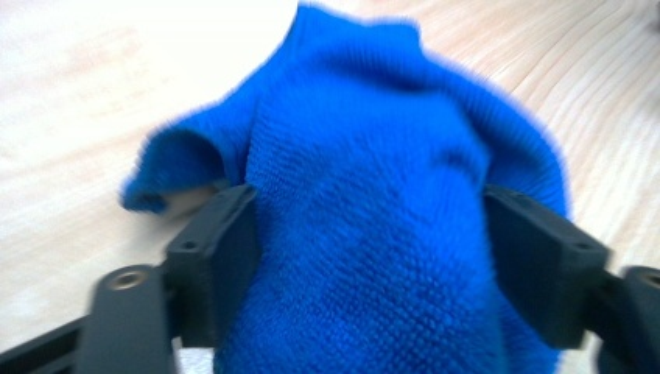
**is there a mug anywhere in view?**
No, no mug in view.

**What depth would a depth sensor at the camera report for the point at (x=385, y=139)? I need it in meters.**
approx. 0.086 m

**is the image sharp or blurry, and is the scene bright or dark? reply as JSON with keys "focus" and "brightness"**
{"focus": "blurry", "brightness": "bright"}

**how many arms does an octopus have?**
An octopus has eight arms.

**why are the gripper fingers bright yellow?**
They aren't yellow, the gripper fingers are dark grey or black.

**Tell me the distance from the viewpoint to the point at (x=324, y=218). I need it in meters.**
approx. 0.077 m

**Range to the cloth at (x=372, y=156)? I need it in meters.**
approx. 0.076 m

**Which is farther out, the point at (x=190, y=232) or the point at (x=313, y=67)?**
the point at (x=313, y=67)

